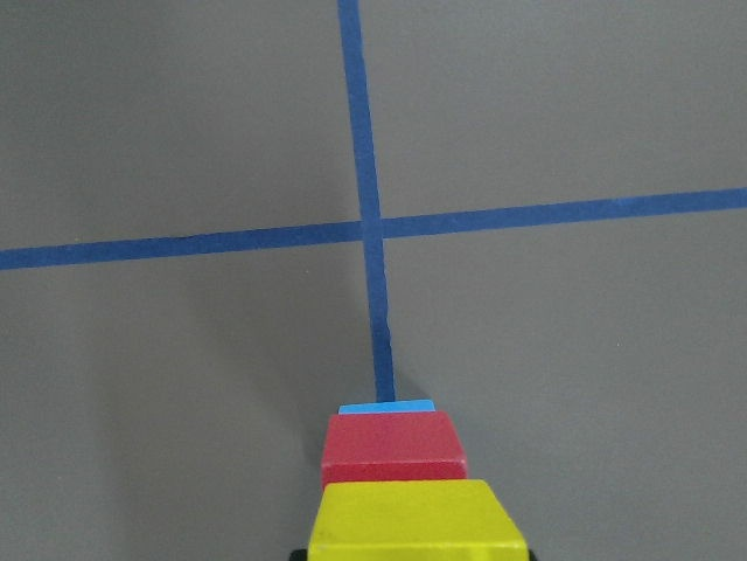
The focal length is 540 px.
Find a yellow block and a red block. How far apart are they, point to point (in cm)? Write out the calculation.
Yellow block: at (414, 520), depth ≈ 14.6 cm
Red block: at (392, 447), depth ≈ 19.6 cm
Offset across the image ≈ 0.7 cm
Depth offset = 19.6 - 14.6 = 5.0 cm
Distance = √(offset across the image² + depth offset²) = √(0.7² + 5.0²) = 5.0 cm
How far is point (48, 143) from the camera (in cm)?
26.8
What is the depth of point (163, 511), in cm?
28.9
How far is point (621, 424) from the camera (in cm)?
28.3
